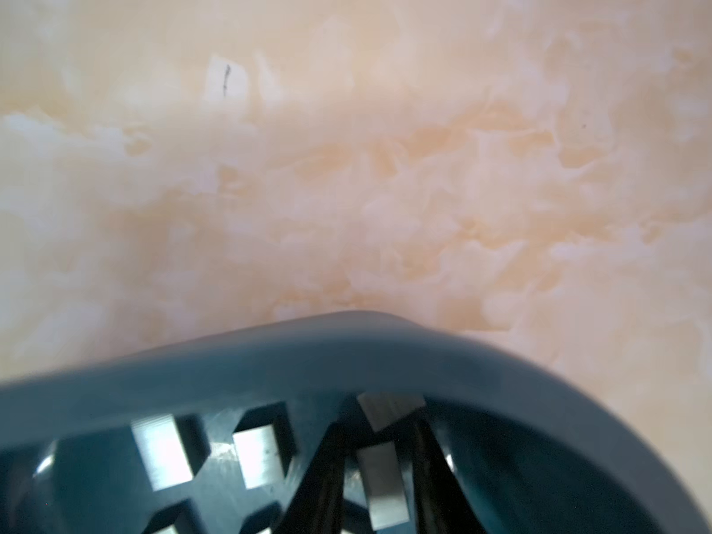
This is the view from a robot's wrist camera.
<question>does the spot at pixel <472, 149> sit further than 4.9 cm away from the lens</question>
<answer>Yep.</answer>
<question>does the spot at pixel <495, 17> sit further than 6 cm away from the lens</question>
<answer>Yep.</answer>
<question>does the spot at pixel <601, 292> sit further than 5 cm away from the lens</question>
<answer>Yep.</answer>
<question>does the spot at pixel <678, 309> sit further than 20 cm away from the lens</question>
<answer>Nope.</answer>
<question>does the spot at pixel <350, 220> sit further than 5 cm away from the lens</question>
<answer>Yep.</answer>
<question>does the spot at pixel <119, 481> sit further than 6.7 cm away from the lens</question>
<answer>Yep.</answer>
